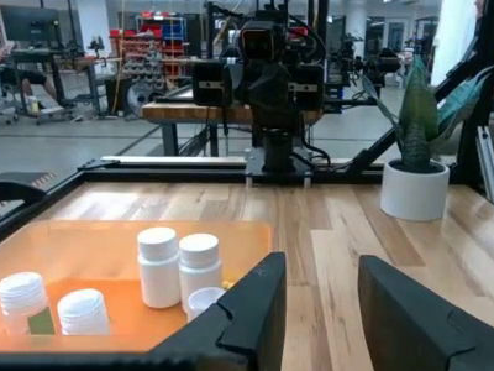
### Along the direction of approach, how far does the white-capped bottle at x=201, y=264 lie ahead of the tips, in centimetres? Answer in JSON.
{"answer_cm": 22.7}

### For the white-capped bottle at x=201, y=264, what's the left/right correction for the gripper, in centimetres? Answer in JSON. Use signs: + is right.
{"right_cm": -9.2}

